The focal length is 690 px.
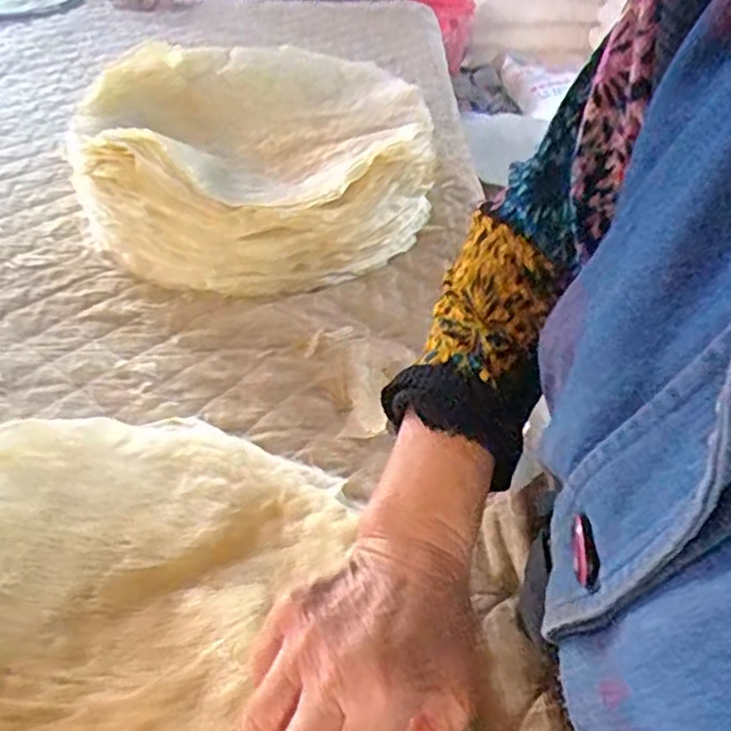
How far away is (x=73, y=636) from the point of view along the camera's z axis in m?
0.370

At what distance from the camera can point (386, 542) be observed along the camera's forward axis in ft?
1.087

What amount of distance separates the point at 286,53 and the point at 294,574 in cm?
68.2

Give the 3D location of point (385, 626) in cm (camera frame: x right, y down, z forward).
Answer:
(0.9, 11.2, 29.6)

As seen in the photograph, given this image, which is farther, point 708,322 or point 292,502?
point 292,502

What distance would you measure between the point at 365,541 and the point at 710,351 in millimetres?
198

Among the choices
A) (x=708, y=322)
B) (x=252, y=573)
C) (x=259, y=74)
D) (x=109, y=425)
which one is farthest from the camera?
(x=259, y=74)

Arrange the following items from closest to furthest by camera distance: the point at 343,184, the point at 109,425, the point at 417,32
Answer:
the point at 109,425, the point at 343,184, the point at 417,32

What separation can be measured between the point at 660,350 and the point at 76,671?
1.060 feet

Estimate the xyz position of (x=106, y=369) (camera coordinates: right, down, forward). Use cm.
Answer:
(-21.7, 0.3, 57.2)

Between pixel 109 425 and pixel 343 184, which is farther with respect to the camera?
pixel 343 184

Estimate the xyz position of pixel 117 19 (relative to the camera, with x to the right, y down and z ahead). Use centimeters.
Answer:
(-45.7, -63.8, 124.5)

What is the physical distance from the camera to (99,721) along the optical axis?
335mm

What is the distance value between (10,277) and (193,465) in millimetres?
330

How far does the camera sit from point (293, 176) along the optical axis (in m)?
0.702

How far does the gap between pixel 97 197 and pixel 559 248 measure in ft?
1.561

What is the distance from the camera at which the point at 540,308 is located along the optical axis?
37.0 cm

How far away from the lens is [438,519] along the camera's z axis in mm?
337

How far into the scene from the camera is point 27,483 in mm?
429

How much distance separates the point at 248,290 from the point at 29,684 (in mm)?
391

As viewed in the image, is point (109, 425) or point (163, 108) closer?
point (109, 425)

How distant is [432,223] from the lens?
2.532 ft

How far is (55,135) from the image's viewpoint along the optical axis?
0.883 metres
